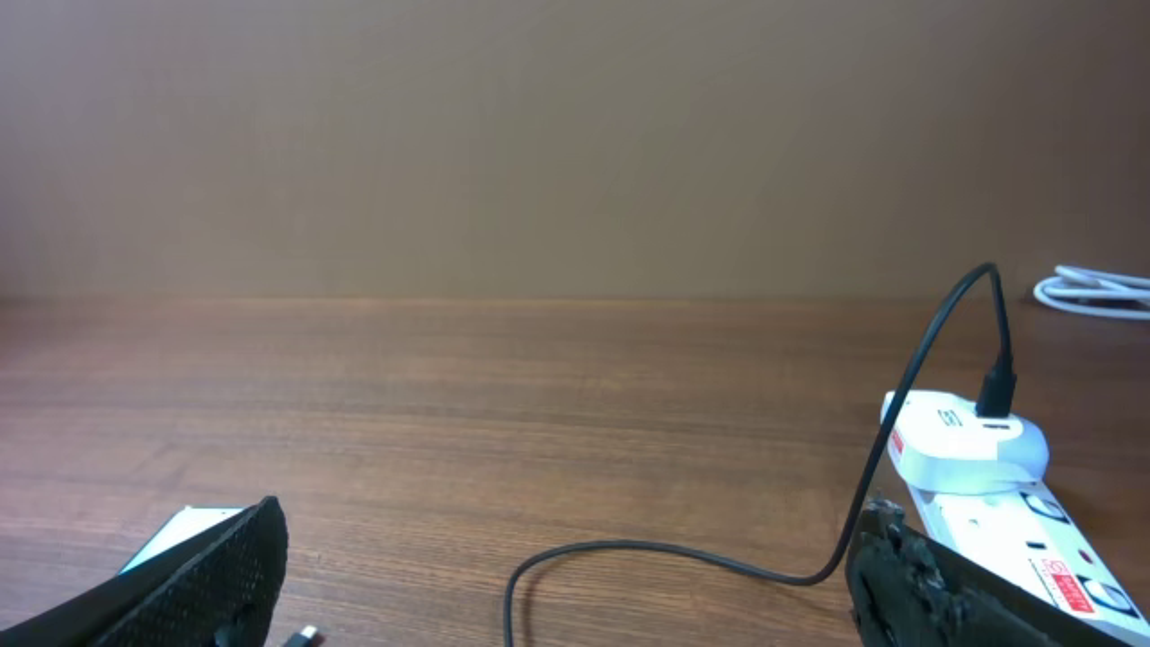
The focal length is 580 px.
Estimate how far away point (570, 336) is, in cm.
56.6
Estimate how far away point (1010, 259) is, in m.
0.557
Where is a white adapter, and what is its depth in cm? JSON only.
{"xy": [960, 452], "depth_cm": 30.0}
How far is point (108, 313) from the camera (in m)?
0.728
